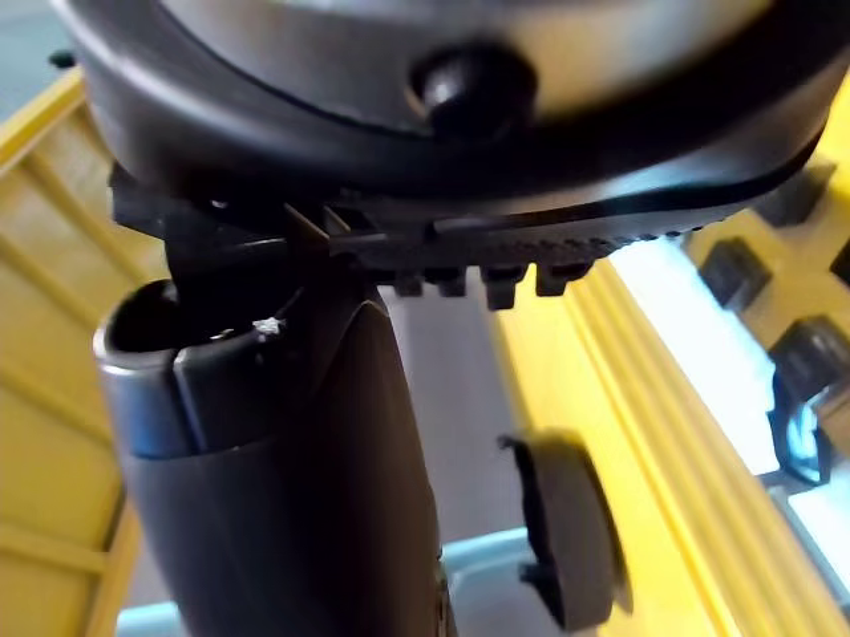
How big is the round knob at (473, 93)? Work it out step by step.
Actual span ≈ 1.4 cm
Edges: (420, 100), (535, 85)
Span in the image = √((535 - 420)² + (100 - 85)²) = 116 px
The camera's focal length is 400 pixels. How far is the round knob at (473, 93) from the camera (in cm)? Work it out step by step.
Depth = focal length × actual span / span in the image = 400 × 1.4 / 116 = 4.8 cm
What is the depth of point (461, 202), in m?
0.059
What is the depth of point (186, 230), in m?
0.069
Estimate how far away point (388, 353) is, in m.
0.089
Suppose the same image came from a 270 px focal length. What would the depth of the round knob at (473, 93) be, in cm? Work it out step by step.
Depth = focal length × actual span / span in the image = 270 × 1.4 / 116 = 3.3 cm
